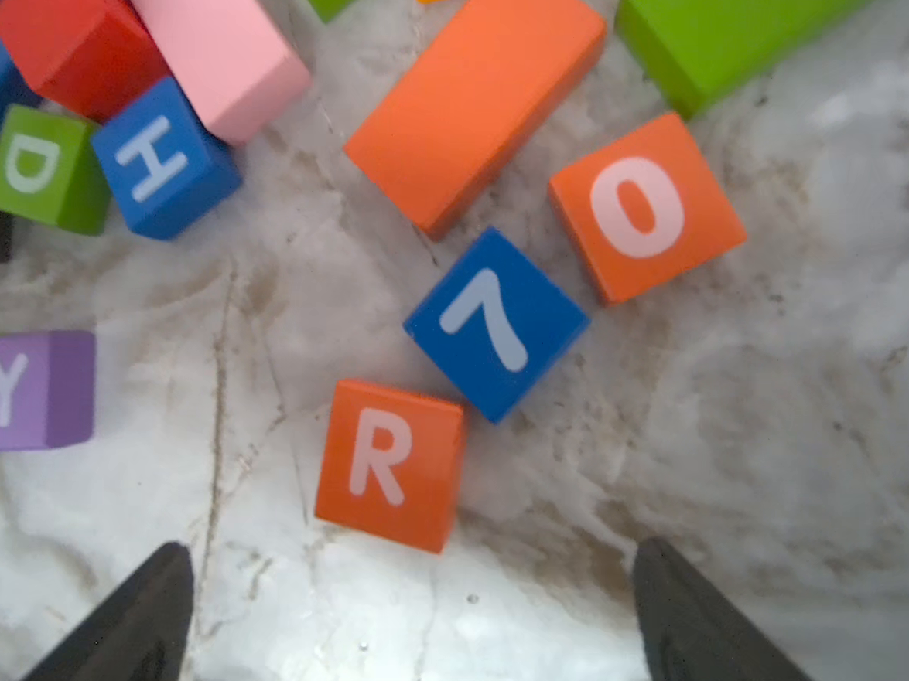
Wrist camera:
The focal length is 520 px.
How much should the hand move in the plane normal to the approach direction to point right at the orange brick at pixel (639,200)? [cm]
4.5 cm to the right, 5.3 cm up
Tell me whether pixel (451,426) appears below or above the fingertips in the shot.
above
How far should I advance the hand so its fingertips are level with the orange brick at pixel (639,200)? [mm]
40 mm
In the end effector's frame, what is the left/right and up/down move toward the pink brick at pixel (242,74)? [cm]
4.5 cm to the left, 7.1 cm up
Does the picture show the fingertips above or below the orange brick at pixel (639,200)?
below
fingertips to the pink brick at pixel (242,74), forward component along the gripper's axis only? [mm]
78 mm
